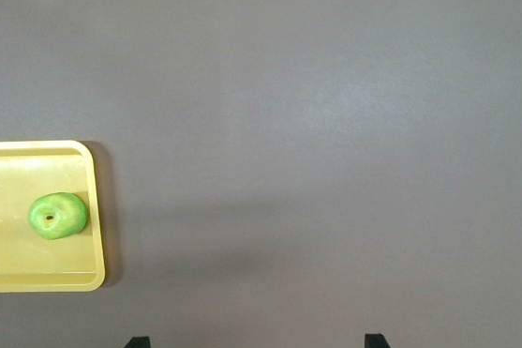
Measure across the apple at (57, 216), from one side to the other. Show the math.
Real span ~ 7.4 cm
Opposite edges: (52, 193), (63, 238)
Span in the image = sqrt((63 - 52)**2 + (238 - 193)**2) = 46 px
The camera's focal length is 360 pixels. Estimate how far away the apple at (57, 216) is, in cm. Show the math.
Distance = focal length * real span / span in the image = 360 * 7.4 / 46 = 57.9 cm
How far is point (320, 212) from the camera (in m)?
0.63
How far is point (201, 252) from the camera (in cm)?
64.9
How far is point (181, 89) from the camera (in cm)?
60.2
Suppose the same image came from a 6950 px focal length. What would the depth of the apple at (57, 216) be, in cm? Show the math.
Distance = focal length * real span / span in the image = 6950 * 7.4 / 46 = 1118.0 cm
